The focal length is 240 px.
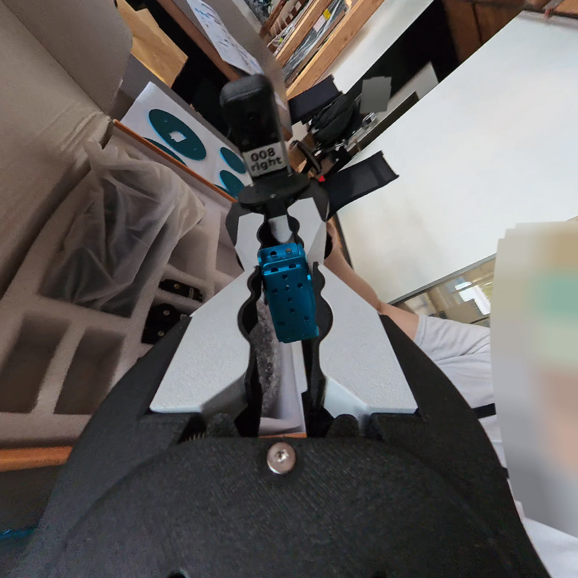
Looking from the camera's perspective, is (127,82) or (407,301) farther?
(407,301)

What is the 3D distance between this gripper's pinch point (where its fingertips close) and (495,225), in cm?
282.0

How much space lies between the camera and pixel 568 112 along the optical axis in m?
2.137

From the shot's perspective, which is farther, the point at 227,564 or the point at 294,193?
the point at 294,193

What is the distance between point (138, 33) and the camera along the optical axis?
2025mm

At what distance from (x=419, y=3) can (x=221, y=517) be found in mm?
7473

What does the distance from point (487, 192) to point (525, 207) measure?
377 mm

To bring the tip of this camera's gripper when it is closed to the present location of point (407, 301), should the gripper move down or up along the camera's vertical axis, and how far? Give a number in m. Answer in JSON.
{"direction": "down", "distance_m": 0.152}

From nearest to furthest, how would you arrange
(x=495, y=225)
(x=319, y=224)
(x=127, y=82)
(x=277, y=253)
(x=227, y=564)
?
(x=227, y=564) → (x=277, y=253) → (x=319, y=224) → (x=127, y=82) → (x=495, y=225)

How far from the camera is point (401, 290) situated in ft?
8.445

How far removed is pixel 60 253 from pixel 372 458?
0.819 feet

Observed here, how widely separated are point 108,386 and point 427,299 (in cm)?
279.3

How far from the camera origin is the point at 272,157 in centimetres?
24.0

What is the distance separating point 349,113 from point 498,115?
183.3 centimetres

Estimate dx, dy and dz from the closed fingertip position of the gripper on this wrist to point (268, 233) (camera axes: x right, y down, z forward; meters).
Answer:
(-0.017, -0.035, 0.065)

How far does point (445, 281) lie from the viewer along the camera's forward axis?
2.349 meters

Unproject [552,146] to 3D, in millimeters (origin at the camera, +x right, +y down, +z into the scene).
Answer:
(2305, -1245, 2118)

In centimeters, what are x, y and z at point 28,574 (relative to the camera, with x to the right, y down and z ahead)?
(-4.3, 4.7, 4.0)

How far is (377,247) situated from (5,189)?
3.154m

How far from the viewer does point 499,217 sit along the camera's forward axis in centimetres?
218.8

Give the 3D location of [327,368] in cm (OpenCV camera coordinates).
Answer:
(1.2, 2.4, 7.3)

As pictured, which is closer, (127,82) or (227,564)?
(227,564)

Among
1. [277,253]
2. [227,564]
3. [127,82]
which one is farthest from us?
[127,82]

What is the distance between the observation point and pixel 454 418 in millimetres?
60

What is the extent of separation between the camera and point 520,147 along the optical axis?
2305 mm

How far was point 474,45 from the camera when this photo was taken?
4.297m

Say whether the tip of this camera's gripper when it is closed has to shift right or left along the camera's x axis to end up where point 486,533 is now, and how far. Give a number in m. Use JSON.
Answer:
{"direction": "right", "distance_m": 0.034}
